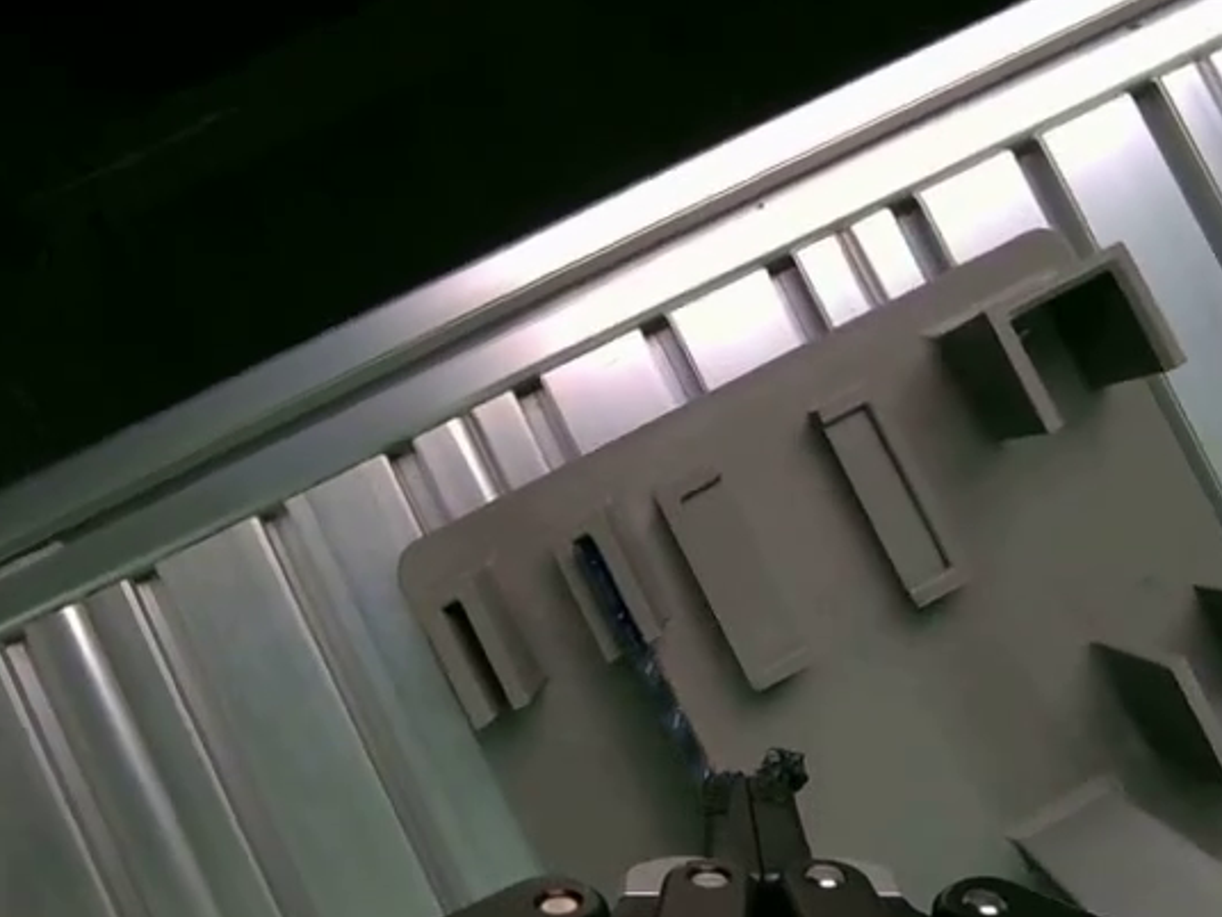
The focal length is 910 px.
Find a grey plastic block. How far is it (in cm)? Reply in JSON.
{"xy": [1093, 325], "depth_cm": 23.3}
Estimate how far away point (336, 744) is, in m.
0.246
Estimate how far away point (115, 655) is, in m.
0.247
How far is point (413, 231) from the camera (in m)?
0.976
